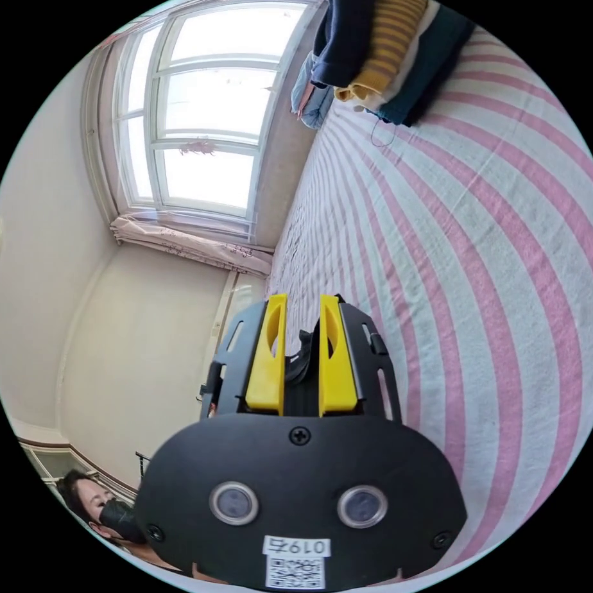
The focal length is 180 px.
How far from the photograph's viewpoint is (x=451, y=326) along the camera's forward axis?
9.7cm

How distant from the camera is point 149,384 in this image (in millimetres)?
1569

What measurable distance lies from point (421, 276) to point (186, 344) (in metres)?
2.42

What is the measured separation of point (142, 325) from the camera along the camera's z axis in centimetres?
183.8

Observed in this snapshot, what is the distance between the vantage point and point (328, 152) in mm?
587

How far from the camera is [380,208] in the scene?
8.33 inches

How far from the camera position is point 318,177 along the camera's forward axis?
68.2cm

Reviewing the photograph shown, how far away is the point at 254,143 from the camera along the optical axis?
1491mm

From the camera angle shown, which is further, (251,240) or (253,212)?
(251,240)

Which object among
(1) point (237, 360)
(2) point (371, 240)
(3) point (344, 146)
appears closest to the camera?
(1) point (237, 360)

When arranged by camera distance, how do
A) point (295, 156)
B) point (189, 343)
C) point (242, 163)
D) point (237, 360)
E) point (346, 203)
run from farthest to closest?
point (189, 343)
point (242, 163)
point (295, 156)
point (346, 203)
point (237, 360)

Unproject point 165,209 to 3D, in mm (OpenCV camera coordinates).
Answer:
(-1996, -1309, 2119)

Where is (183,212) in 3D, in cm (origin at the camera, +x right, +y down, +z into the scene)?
(-162.6, -120.0, 212.0)

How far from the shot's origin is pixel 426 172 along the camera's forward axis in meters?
0.13

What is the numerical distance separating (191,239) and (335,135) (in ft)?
7.34

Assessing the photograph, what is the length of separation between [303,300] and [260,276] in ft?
6.87

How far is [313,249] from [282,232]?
1.80 metres

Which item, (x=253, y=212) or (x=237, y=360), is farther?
(x=253, y=212)

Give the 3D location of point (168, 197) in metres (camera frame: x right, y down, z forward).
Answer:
(-1.925, -1.464, 2.057)

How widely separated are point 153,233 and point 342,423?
2963mm

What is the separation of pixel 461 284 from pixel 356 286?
0.531 ft

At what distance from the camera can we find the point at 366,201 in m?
0.26

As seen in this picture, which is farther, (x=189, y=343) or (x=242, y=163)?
(x=189, y=343)
